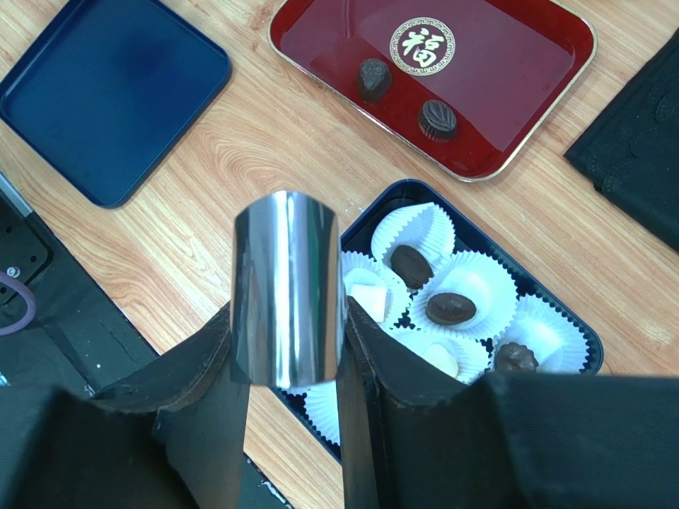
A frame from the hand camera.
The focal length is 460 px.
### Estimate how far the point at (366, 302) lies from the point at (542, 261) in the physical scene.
144 millimetres

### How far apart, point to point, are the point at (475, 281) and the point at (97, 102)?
382 millimetres

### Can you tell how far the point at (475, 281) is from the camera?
360 millimetres

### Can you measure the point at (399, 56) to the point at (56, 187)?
340 millimetres

